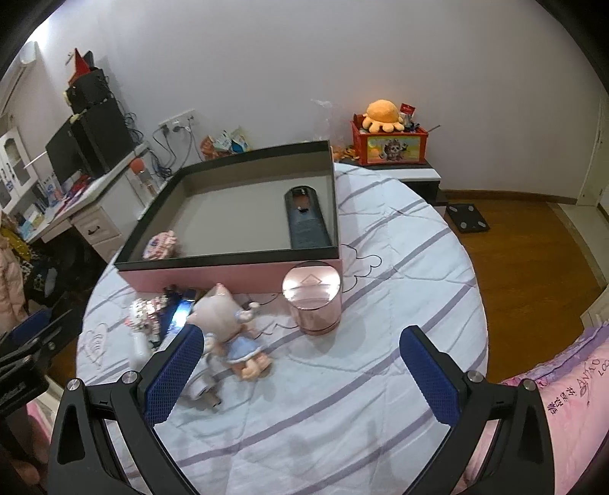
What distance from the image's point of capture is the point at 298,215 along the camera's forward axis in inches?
11.24

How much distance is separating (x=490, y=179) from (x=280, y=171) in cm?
163.9

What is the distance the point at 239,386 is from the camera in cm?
18.1

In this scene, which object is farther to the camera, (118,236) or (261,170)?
(118,236)

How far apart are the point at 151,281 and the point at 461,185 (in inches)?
66.83

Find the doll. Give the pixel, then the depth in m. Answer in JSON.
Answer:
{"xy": [232, 324], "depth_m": 0.178}

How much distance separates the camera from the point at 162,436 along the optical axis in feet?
0.483

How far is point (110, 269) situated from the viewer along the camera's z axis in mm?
320

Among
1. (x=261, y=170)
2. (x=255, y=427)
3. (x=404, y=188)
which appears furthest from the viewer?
(x=261, y=170)

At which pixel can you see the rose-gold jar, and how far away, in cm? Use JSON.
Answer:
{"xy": [314, 301], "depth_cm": 17.1}

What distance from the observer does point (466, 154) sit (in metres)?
1.068

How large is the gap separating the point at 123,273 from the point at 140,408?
0.872ft

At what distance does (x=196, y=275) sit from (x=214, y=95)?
1.128 meters

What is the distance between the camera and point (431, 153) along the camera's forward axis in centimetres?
110.5

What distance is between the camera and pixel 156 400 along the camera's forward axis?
6.1 centimetres

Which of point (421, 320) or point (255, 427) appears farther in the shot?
point (421, 320)

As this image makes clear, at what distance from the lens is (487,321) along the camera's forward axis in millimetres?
786

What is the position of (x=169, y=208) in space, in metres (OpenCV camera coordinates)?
(-0.228, -0.092, 0.357)

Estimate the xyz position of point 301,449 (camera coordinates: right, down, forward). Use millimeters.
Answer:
(1, 143, 137)
